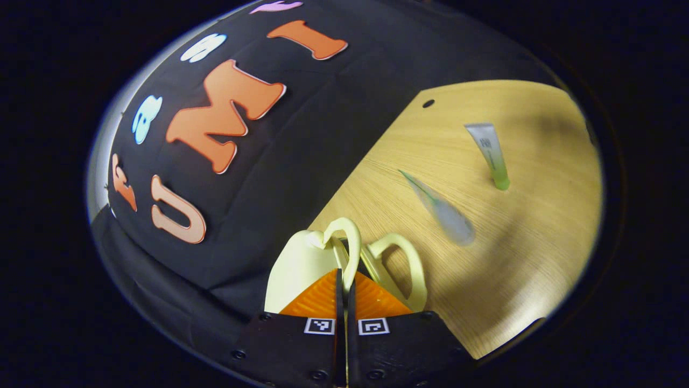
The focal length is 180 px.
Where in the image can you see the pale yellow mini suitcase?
(299, 263)

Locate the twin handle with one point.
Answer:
[410, 263]

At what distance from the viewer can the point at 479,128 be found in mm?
71

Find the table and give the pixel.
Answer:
(538,226)
